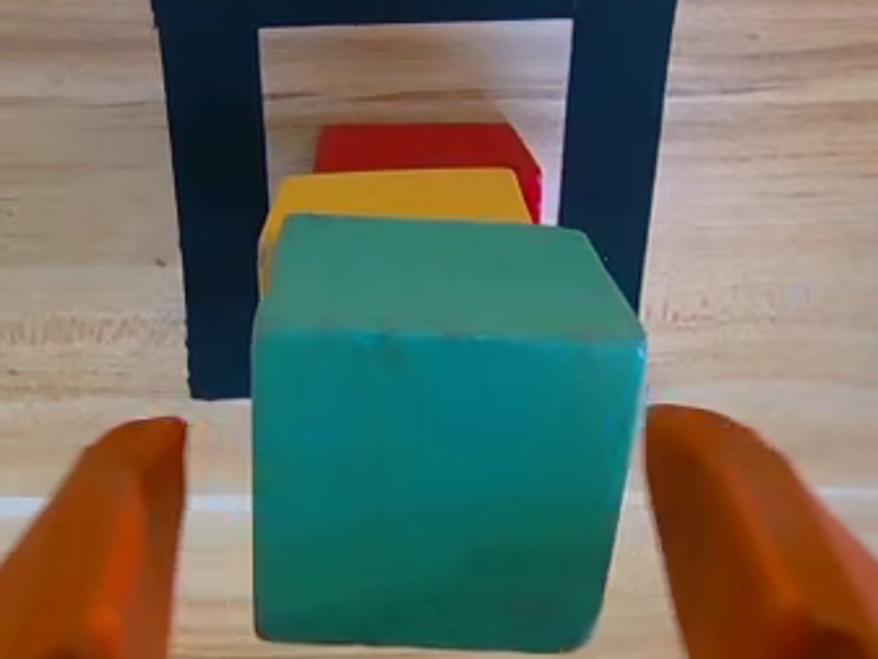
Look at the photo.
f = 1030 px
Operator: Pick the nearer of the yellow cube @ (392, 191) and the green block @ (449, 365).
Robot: The green block
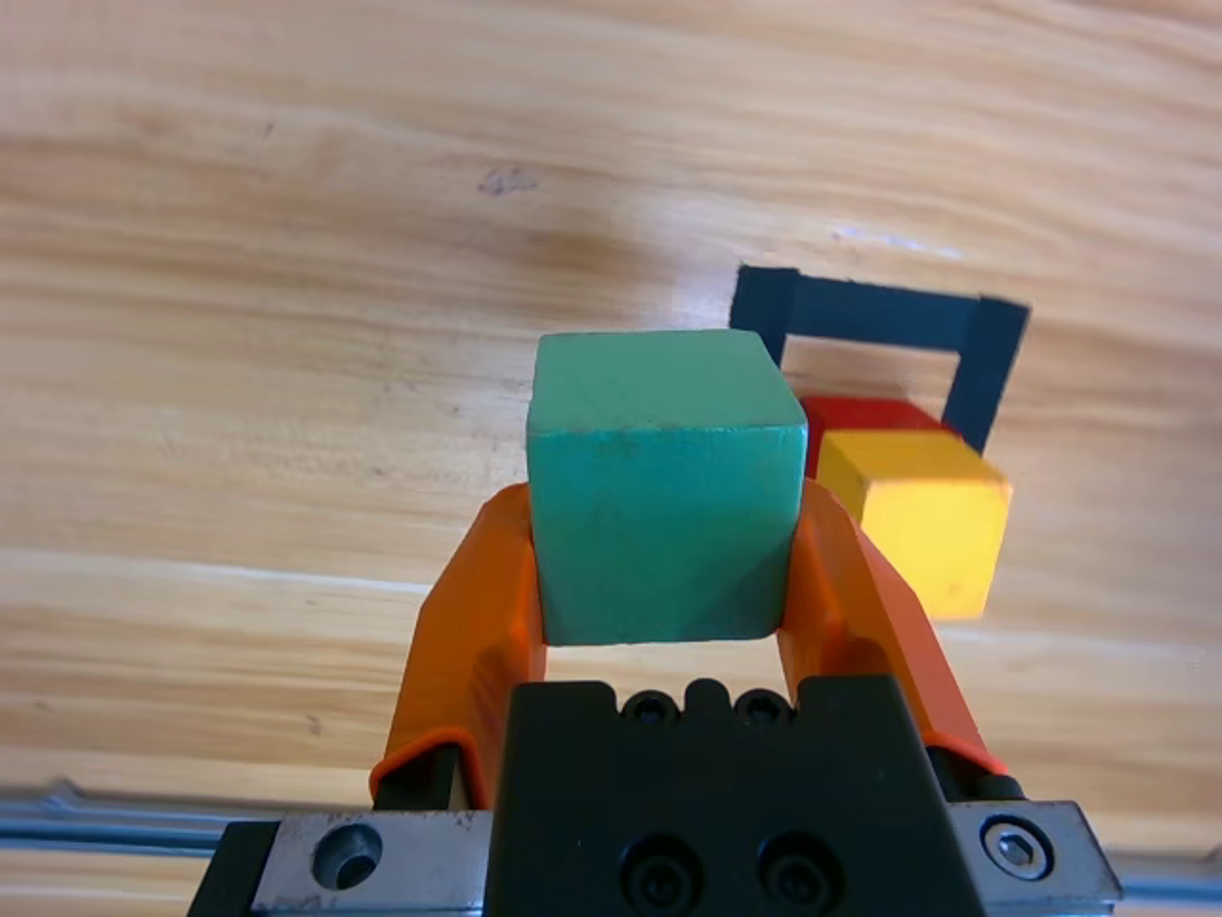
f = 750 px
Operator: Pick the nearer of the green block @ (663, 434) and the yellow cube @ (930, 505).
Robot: The green block
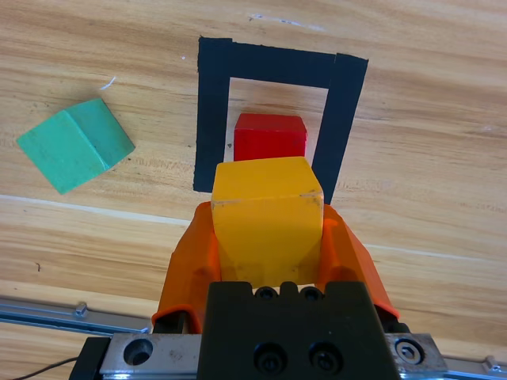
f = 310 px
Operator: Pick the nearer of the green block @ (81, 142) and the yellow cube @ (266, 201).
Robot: The yellow cube
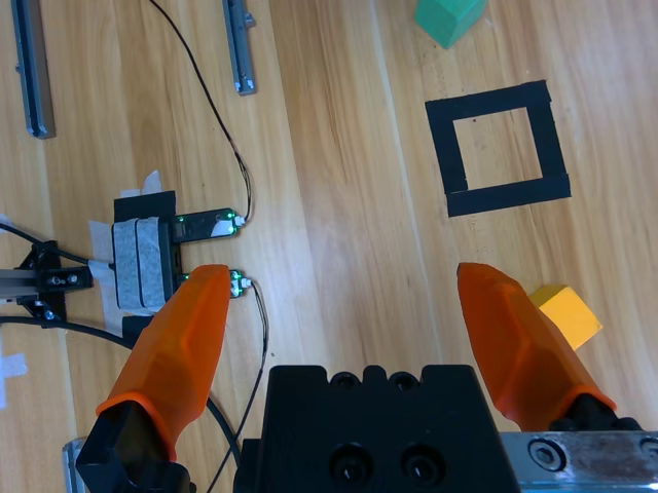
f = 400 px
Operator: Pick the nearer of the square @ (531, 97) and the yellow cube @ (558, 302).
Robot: The yellow cube
